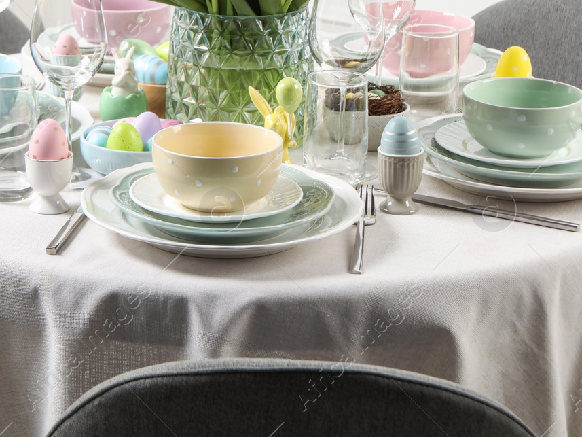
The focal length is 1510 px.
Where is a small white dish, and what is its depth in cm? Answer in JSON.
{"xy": [255, 210], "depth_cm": 142.9}
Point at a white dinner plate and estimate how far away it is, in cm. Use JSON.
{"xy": [245, 250], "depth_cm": 138.2}
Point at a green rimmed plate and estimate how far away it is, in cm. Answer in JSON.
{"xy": [221, 230], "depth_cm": 139.0}
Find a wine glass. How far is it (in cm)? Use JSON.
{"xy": [69, 39], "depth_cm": 157.3}
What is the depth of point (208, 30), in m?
1.649
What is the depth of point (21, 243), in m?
1.439
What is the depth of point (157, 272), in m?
1.380
